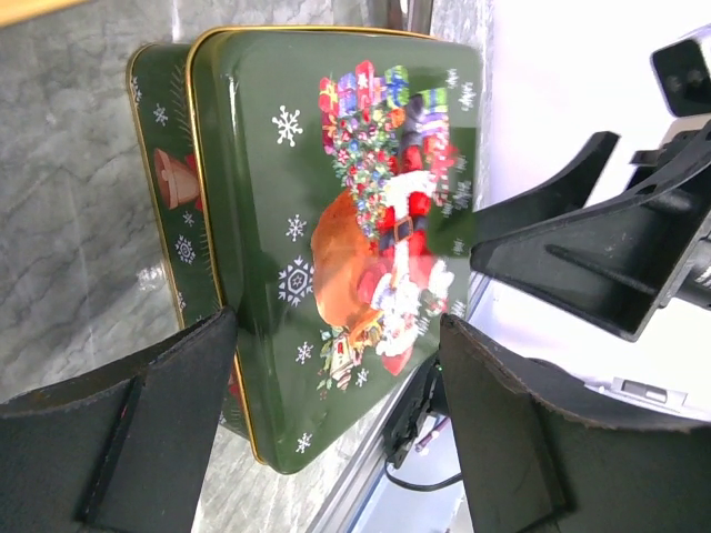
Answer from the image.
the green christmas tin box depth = 15.0 centimetres
